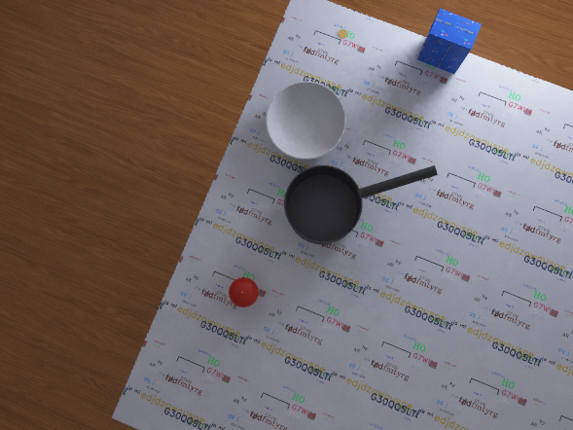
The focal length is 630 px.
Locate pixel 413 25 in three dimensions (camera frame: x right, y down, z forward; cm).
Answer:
(43.0, -63.9, 213.3)

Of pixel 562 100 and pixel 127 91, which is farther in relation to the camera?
pixel 127 91

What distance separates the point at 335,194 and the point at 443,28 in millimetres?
429

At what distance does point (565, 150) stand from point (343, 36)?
0.580 m

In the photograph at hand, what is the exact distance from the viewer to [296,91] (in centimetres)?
147.2

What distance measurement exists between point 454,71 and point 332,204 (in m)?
0.423

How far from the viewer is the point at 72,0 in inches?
86.13

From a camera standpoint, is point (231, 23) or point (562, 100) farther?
point (231, 23)

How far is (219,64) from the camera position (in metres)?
2.141

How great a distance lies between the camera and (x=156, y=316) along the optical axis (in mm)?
1451

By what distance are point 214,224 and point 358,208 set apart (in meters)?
0.335

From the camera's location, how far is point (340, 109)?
1.453 metres

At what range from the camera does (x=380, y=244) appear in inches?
57.14

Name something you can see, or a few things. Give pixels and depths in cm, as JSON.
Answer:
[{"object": "box", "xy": [448, 41], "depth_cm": 134.2}, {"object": "pot", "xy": [334, 200], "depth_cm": 146.3}, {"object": "bowl", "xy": [305, 120], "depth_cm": 148.8}]

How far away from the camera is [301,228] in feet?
4.785

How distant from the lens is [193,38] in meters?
2.156

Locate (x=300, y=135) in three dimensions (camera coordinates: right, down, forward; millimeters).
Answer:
(32, -186, 1484)
